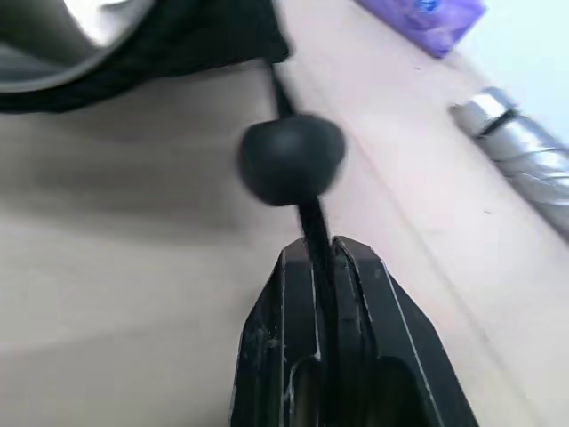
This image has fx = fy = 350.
At what distance from the camera does the round black bead at (x=291, y=157) appear? Give it in cm. Round it. Leave out the unit. -> 7
What's the depth of the surface at (x=244, y=149) in this frame? Give it in cm. Round it. Leave out the unit. -> 8
Can you tell me whether the surface at (x=512, y=355) or the surface at (x=231, y=252) is closer to the camera? -> surface at (x=231, y=252)
Calculate the distance from the surface at (x=174, y=157) to the surface at (x=209, y=241). Give it in cm. Round it. Leave out the unit. -> 3
Where along the depth axis is the surface at (x=492, y=394), counting from the camera? Give it in cm. Round it. Leave out the unit. -> 12
How much distance lies between the surface at (x=492, y=394) and the surface at (x=244, y=149), point to point? Give it in cm. Round it. Leave out the unit. -> 12
Checking: how far is the surface at (x=209, y=241) from my camera right now? Give it in cm. Round it. Leave out the unit. -> 10
